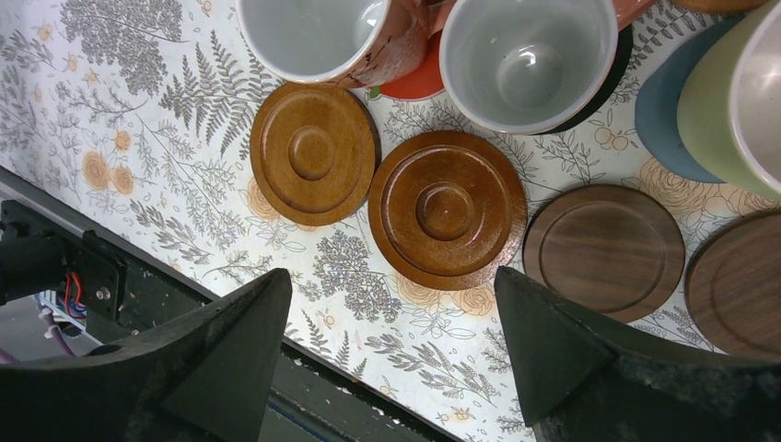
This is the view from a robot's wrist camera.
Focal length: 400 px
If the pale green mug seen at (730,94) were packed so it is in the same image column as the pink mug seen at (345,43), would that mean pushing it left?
Yes
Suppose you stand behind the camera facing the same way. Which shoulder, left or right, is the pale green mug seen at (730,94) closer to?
Right
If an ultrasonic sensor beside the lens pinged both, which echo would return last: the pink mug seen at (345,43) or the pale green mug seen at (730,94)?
The pink mug
